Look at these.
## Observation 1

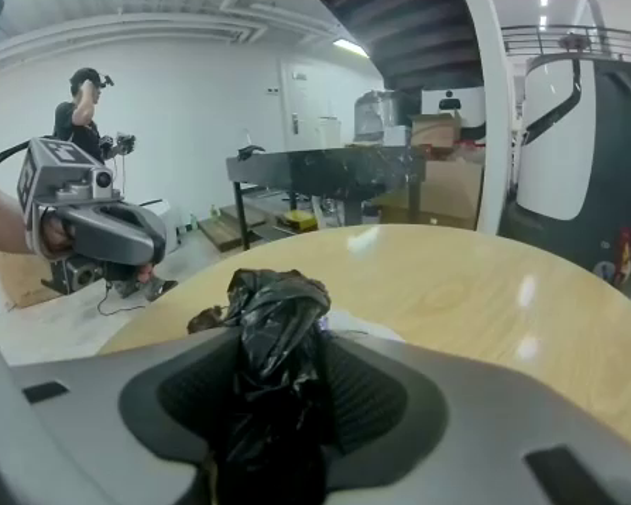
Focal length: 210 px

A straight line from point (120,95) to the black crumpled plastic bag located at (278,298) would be 9.5ft long.
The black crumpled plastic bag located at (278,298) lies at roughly 0.3ft from the camera.
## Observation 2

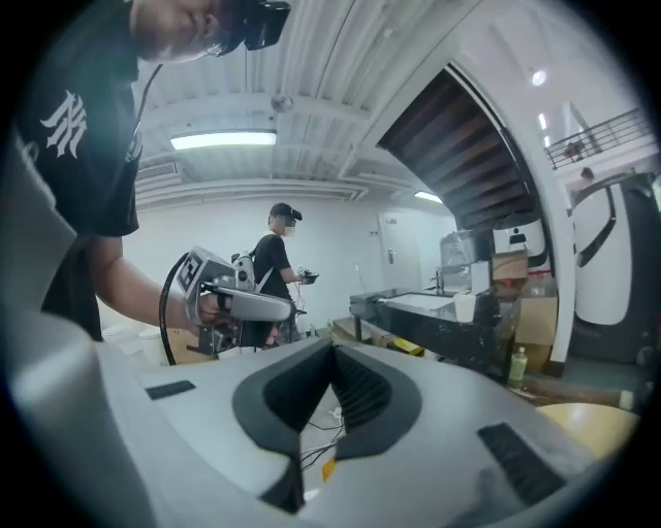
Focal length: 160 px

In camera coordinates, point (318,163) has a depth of 7.6ft.
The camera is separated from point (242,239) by 7.9ft.
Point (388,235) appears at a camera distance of 10.5ft.
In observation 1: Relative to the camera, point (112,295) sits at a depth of 4.0ft.
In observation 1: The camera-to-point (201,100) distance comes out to 6.4ft.
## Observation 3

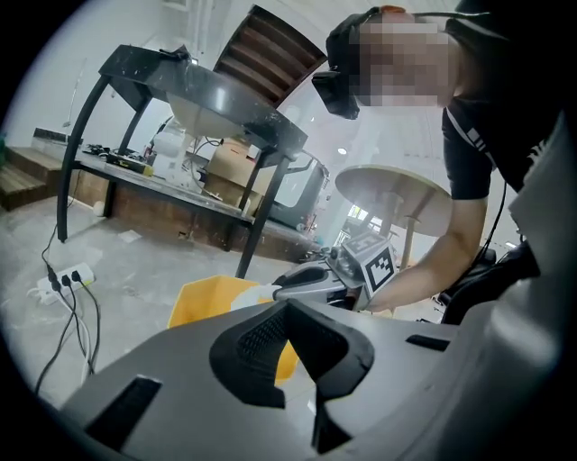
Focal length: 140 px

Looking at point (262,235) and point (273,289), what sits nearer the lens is point (273,289).
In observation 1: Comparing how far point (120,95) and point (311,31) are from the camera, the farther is point (311,31).
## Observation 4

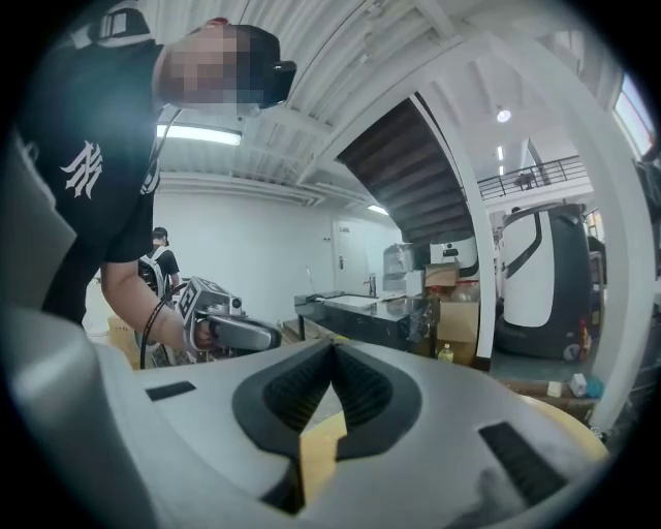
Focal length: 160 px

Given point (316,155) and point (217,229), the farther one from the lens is point (217,229).
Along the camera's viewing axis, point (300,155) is 7.1ft out.
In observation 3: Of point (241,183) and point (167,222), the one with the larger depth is point (241,183).
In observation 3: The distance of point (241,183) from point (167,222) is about 2.0ft.
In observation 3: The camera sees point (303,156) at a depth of 5.1ft.
